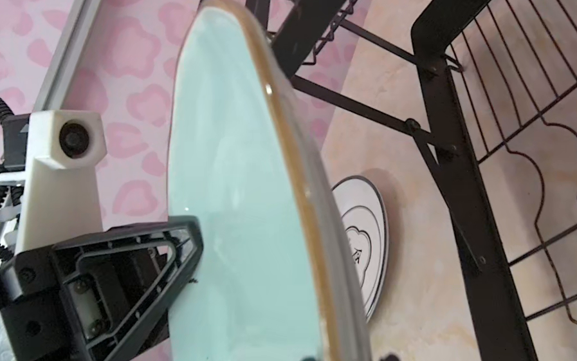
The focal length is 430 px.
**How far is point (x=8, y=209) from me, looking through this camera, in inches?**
10.5 in

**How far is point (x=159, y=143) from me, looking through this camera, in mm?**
729 mm

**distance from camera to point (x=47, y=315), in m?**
0.235 m

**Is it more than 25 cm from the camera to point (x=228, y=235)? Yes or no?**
no

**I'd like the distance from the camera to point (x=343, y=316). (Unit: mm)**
72 mm

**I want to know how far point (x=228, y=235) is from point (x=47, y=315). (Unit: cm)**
11.1 cm

